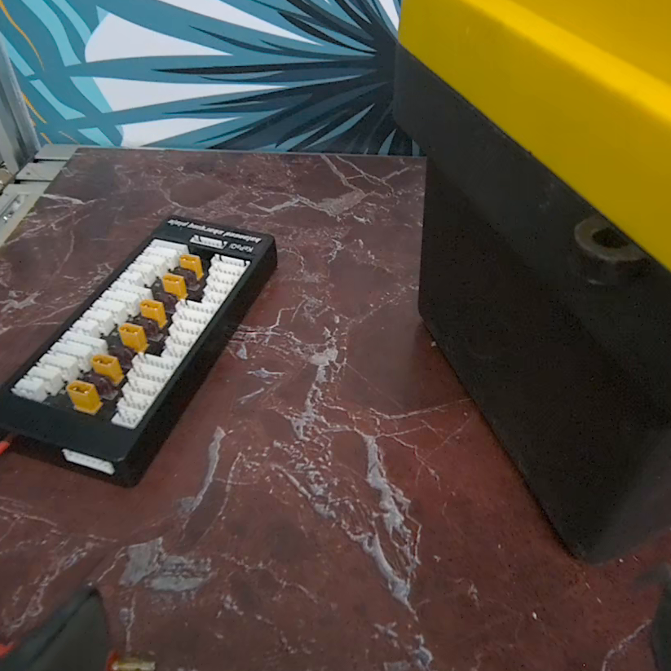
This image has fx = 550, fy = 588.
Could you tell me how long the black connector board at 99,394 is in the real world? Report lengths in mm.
approximately 141 mm
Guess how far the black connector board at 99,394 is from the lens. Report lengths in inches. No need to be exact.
approximately 9 in
